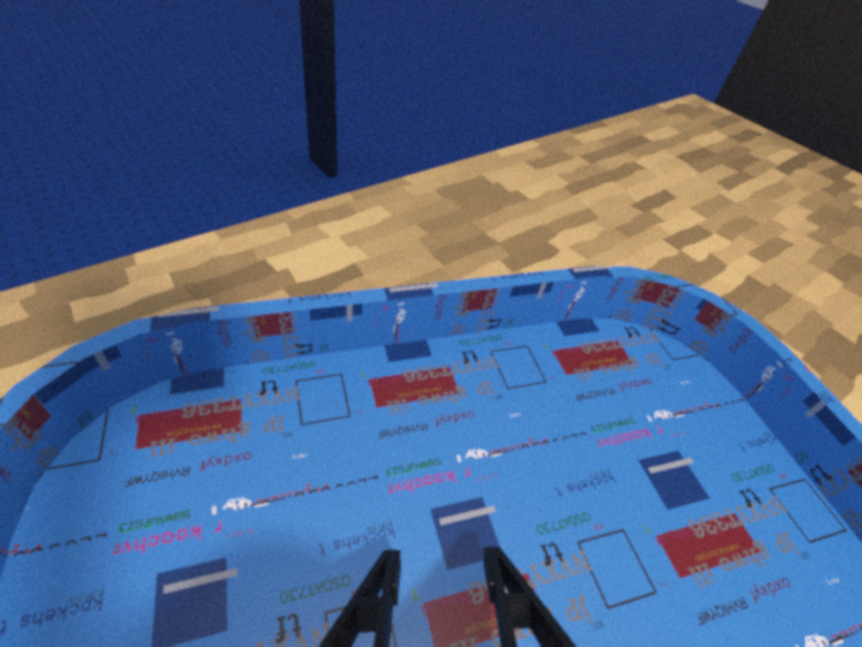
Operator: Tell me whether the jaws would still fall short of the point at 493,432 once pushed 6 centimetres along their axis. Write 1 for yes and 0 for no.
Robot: 0
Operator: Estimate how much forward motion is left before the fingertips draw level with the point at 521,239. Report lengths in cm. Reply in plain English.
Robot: Counting only the direction the gripper points, the point at 521,239 is ahead of the jaw tips by 14.0 centimetres.
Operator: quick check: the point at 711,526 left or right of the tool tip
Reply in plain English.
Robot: From the hand's current position, the point at 711,526 is to the right.
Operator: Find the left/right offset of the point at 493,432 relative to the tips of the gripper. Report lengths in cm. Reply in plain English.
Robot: I need to move sideways to line up with the point at 493,432, and the move is 1.9 centimetres right.
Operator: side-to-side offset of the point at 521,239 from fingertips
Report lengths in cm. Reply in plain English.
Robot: The lateral move that lines the hand up with the point at 521,239 is 4.5 centimetres right.
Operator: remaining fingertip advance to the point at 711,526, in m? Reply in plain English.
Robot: Looking down the gripper's axis, the fingertips are behind the point at 711,526 by 0.024 metres.
